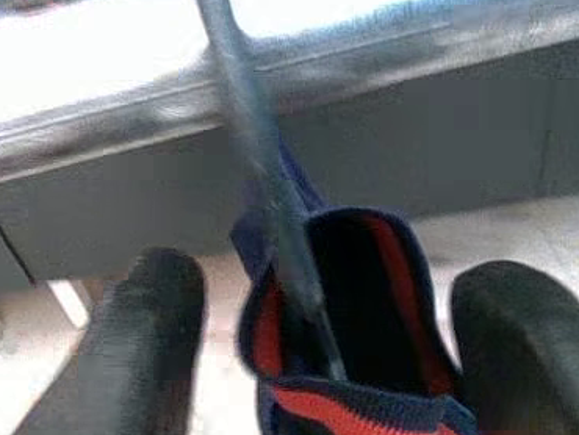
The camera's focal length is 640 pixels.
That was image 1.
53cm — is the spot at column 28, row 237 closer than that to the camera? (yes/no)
no
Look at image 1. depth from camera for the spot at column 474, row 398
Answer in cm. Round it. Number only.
9
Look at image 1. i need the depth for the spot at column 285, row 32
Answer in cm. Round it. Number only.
9
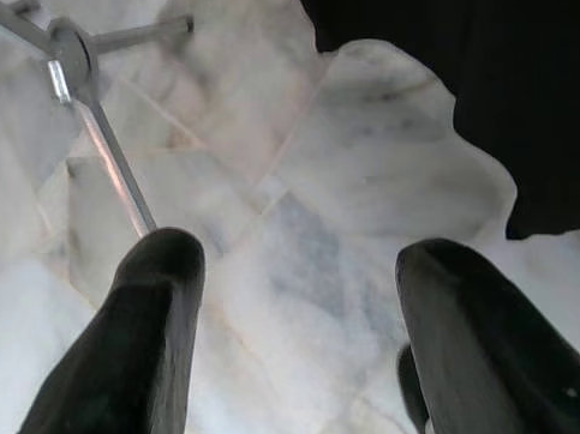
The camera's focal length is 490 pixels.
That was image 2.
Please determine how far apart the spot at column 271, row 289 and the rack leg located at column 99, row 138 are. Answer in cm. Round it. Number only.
30
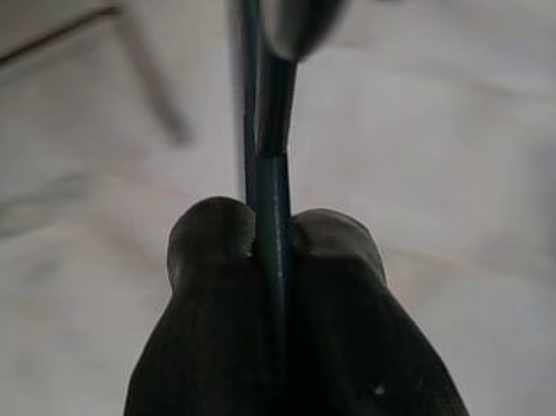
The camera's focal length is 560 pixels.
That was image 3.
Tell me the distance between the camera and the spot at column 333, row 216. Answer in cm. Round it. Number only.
9
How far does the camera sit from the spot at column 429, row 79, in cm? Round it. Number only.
82
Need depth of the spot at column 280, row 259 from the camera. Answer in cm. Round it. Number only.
8
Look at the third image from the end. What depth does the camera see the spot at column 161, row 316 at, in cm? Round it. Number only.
8
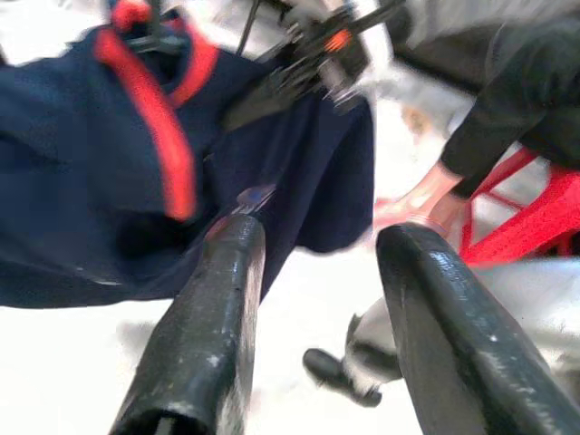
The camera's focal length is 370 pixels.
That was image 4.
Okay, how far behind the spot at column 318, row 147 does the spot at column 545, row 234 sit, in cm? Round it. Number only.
52
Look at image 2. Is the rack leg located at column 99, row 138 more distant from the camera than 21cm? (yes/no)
yes
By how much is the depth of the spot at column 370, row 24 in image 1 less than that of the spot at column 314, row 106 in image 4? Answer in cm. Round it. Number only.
18
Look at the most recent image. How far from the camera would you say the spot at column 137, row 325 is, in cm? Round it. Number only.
78
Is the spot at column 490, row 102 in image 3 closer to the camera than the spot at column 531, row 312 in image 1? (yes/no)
no
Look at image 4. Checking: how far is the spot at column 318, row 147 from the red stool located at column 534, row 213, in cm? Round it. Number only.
74
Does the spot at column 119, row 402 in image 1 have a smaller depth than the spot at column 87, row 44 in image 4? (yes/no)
yes
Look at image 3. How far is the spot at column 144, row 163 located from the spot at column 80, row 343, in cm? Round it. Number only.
29
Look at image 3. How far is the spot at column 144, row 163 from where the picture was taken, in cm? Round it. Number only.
85
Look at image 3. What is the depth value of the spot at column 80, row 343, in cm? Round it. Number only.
80
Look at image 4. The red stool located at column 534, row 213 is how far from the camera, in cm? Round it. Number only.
82
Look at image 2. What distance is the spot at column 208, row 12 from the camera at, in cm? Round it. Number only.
76
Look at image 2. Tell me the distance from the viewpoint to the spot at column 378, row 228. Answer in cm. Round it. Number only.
66
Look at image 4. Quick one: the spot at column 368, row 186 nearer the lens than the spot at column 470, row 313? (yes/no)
no
